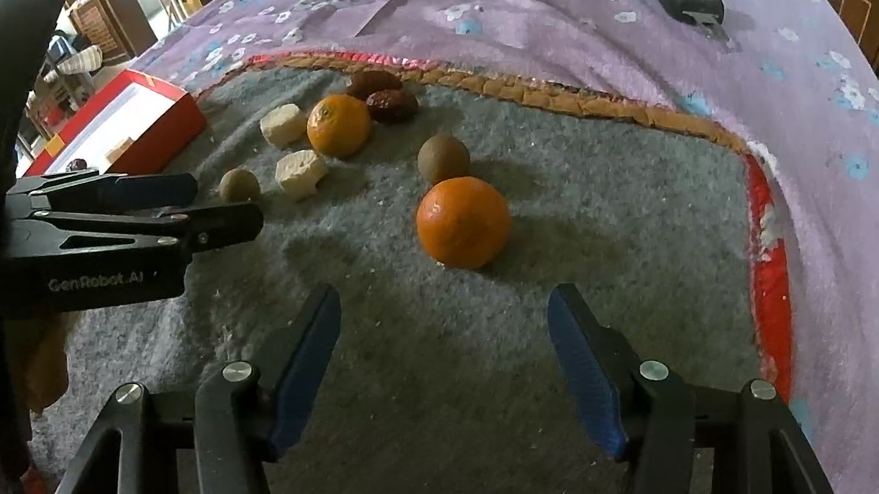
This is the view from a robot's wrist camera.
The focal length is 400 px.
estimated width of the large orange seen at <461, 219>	34 mm
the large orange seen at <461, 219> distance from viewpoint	137 mm
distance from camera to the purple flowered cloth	242 mm
